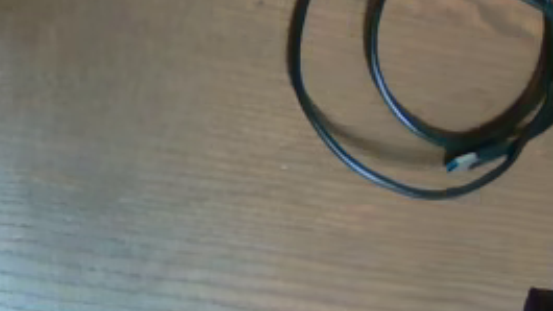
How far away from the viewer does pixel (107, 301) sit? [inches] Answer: ~11.5 in
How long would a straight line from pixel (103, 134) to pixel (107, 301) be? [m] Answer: ~0.071 m
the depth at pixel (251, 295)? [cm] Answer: ~31.8 cm
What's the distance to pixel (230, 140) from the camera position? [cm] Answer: ~30.5 cm
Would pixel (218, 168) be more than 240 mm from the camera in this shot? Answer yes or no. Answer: Yes
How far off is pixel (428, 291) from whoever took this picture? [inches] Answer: ~14.0 in
